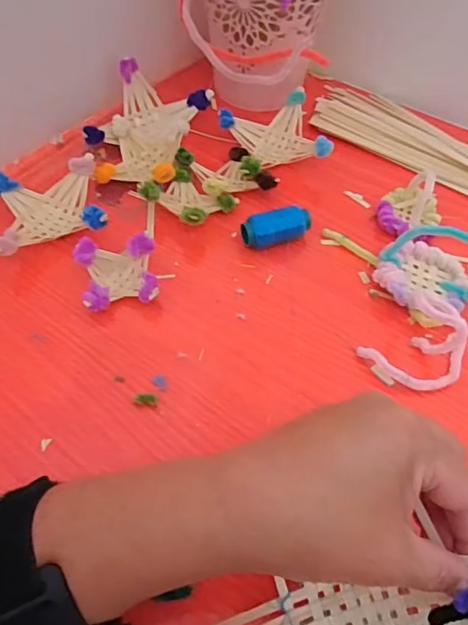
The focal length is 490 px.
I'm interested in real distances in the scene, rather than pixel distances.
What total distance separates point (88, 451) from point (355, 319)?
0.21 meters

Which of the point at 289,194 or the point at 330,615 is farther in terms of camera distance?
the point at 289,194

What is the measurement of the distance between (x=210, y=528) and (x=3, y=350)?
0.23 metres

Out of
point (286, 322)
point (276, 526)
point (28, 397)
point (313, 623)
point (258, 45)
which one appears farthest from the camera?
point (258, 45)

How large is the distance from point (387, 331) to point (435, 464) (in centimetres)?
17.2

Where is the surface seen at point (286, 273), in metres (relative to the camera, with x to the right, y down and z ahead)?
(0.041, -0.031, 0.388)

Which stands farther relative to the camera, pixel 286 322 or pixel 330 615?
pixel 286 322

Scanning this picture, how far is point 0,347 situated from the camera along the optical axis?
34.3 cm

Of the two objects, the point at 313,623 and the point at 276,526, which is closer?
the point at 276,526

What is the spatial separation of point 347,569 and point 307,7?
0.44 m

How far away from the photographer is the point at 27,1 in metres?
0.41

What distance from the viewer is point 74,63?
46.6cm

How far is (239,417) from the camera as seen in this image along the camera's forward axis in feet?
1.03

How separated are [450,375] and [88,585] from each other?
25.9cm

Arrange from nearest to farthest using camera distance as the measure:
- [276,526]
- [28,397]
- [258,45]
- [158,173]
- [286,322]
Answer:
[276,526] → [28,397] → [286,322] → [158,173] → [258,45]

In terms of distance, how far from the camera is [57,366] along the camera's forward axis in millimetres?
333

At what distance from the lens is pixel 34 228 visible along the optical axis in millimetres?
399

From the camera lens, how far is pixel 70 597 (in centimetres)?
18.4

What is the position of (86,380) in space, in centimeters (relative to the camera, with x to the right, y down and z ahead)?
(-9.8, 4.5, 32.6)

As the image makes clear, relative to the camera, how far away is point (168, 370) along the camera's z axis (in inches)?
13.07

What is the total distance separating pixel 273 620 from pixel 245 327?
18.2 cm

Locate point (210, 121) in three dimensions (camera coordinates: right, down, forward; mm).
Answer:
(-23, -186, 484)

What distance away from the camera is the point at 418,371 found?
343mm
